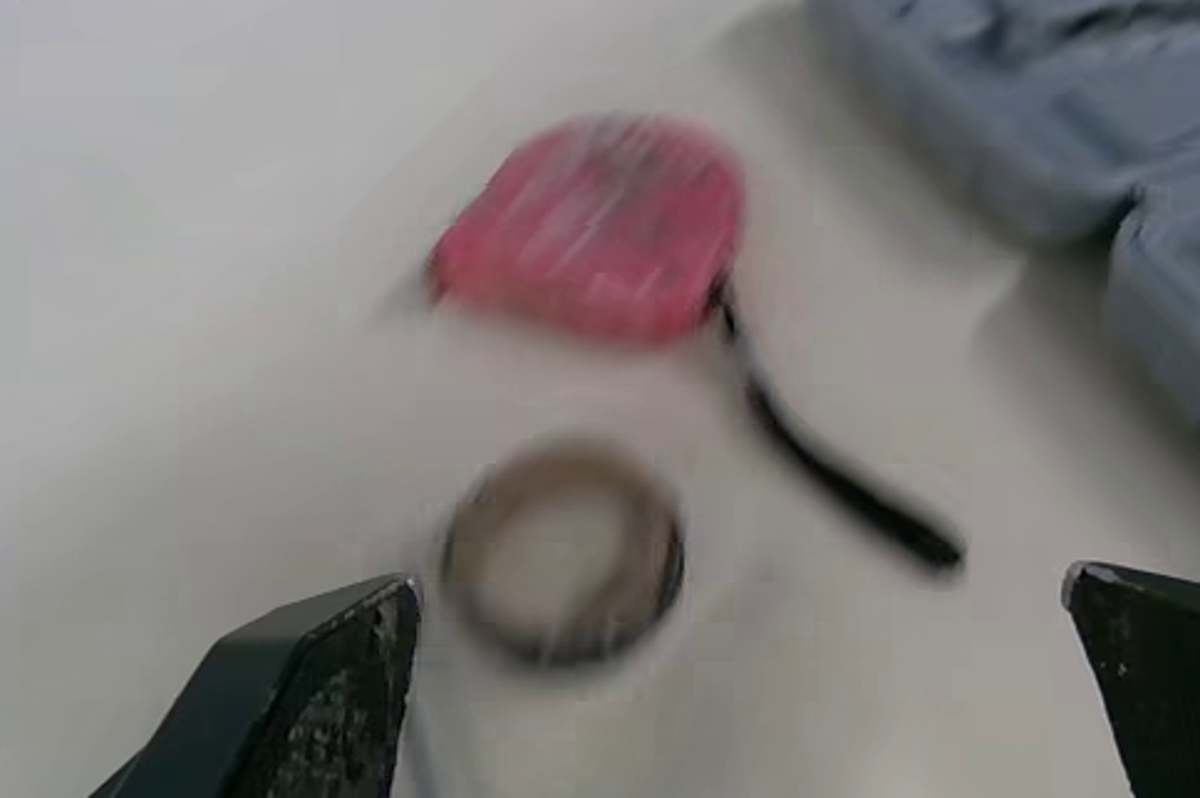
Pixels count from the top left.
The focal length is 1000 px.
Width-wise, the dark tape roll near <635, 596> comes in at 4 cm.
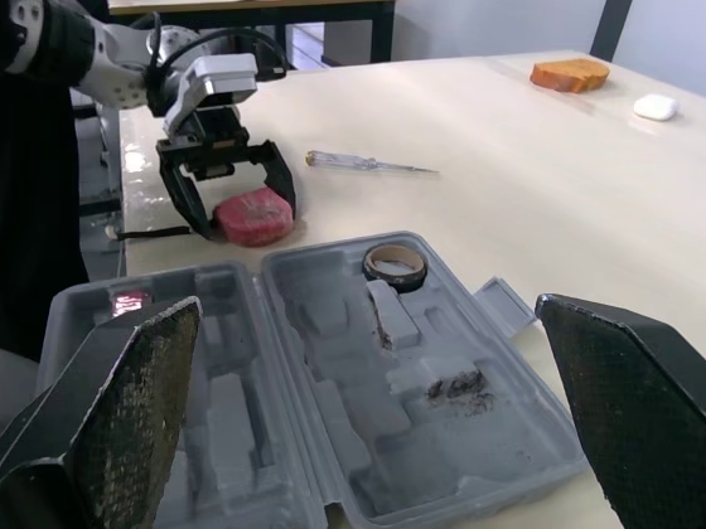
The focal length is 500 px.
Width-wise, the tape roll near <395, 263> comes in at 4 cm.
